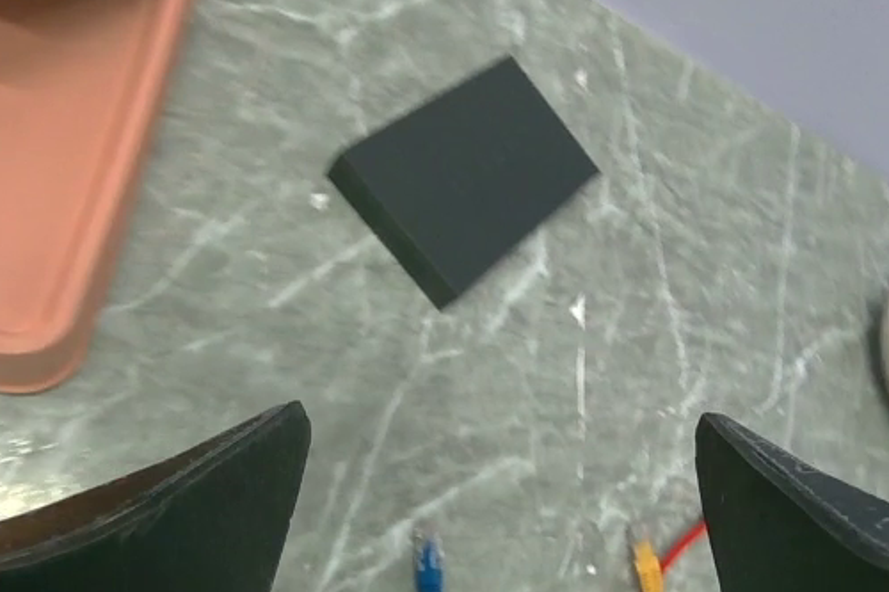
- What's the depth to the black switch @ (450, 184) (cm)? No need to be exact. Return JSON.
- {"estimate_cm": 40}
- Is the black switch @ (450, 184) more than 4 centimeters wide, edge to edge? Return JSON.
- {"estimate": true}
